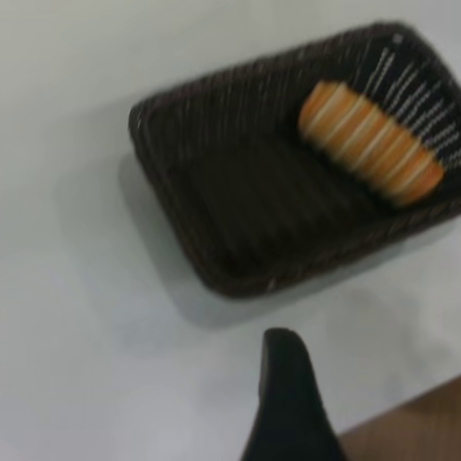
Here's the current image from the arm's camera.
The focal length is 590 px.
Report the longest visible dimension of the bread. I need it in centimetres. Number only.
14.5
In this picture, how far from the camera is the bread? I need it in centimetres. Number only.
56.3
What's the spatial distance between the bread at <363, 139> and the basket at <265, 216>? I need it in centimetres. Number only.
11.8
